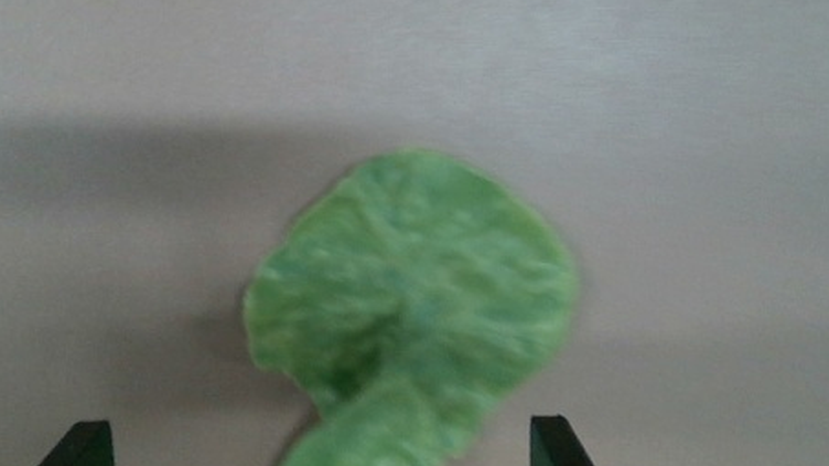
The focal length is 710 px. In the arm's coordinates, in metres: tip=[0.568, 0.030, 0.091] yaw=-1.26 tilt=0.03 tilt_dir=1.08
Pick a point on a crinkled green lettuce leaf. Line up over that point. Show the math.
Crinkled green lettuce leaf: at (416, 295)
Going straight down, the gripper lands at: (341, 317)
Error right in the image ≈ 0.026 m
Error up in the image ≈ 0.007 m
Image right, in the arm's axes = (cos(yaw), sin(yaw)) = (cos(-1.26), sin(-1.26)) = (0.306, -0.952)
Image up, in the arm's axes = (-sin(yaw), cos(yaw)) = (0.952, 0.306)
Move = error right * image right + error up * image up = 0.026 * (0.306, -0.952) + 0.007 * (0.952, 0.306) = (0.015, -0.023) m
Target = tip + move = (0.568, 0.030) + (0.015, -0.023) = (0.583, 0.007) m
Length of the move = sqrt(0.015^2 + (-0.023)^2) = 0.027 m
Lined up to begin with (within 0.02 m)? 0.027 >= 0.02, so no
